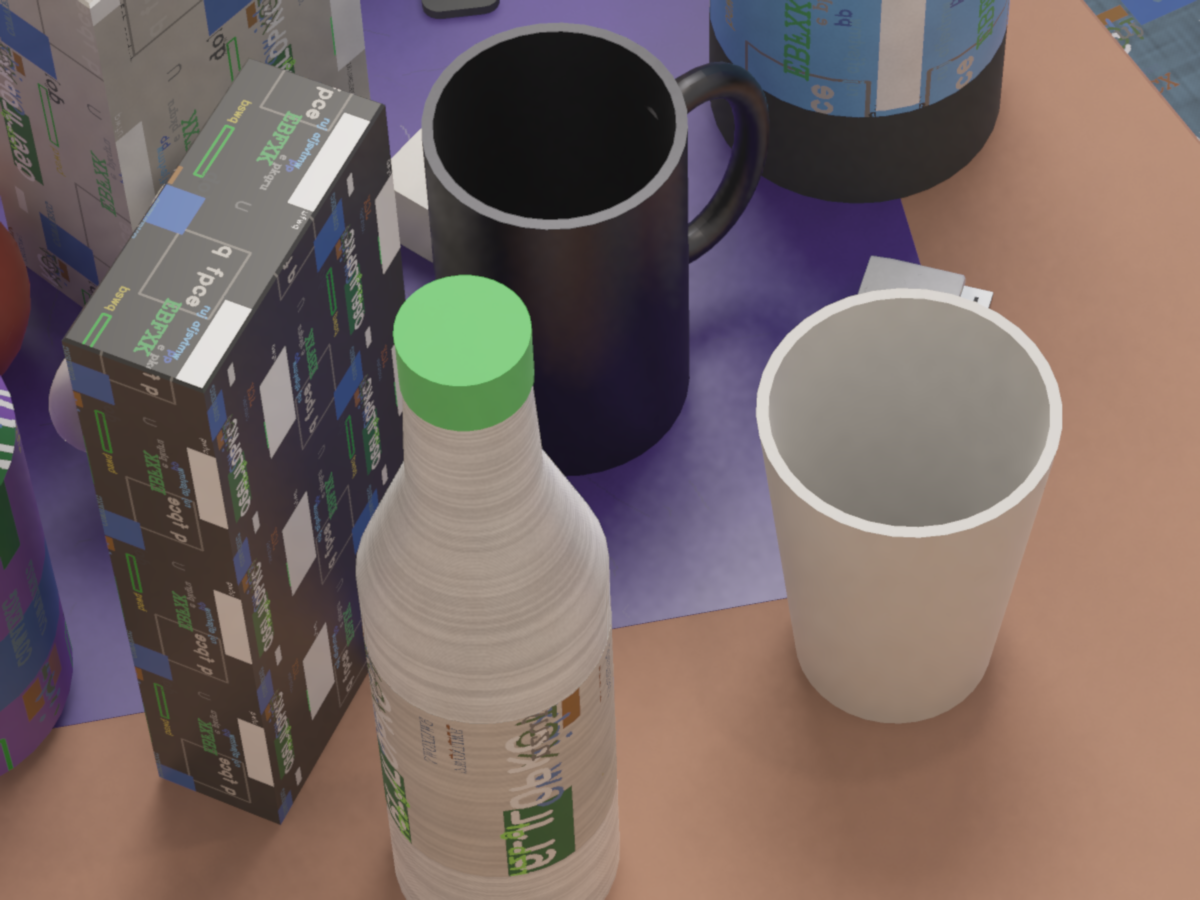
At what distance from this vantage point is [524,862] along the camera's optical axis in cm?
100.8

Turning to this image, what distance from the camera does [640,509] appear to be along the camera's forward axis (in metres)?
1.12

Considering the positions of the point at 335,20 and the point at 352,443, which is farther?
the point at 335,20

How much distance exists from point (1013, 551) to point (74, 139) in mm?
281

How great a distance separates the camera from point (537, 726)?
957 mm

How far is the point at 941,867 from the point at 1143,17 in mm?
1029

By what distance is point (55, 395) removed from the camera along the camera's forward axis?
1085 millimetres

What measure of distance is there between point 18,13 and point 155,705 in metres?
0.19

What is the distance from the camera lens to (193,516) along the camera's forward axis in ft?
3.13

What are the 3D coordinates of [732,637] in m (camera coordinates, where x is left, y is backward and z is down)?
(-0.036, -1.099, 0.051)

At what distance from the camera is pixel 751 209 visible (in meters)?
1.18

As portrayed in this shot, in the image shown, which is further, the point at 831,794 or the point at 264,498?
the point at 831,794

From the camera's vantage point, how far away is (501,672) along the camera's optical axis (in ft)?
3.06

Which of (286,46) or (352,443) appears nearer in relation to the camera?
(352,443)

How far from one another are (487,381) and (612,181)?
0.27m

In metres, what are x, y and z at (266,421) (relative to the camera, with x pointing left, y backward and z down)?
(0.079, -0.951, -0.007)

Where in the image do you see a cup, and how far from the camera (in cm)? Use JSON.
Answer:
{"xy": [904, 455], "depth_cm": 107.5}

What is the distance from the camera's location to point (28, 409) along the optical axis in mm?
1148

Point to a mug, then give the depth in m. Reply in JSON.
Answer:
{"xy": [604, 270], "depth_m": 1.056}
